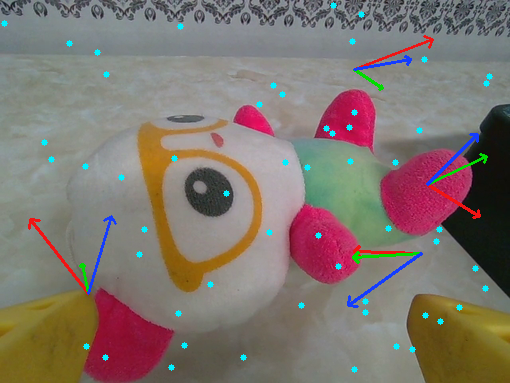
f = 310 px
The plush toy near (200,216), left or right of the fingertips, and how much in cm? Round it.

2 to the left

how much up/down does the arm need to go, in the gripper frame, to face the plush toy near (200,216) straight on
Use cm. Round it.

1 up

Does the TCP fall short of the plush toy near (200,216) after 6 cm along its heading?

no

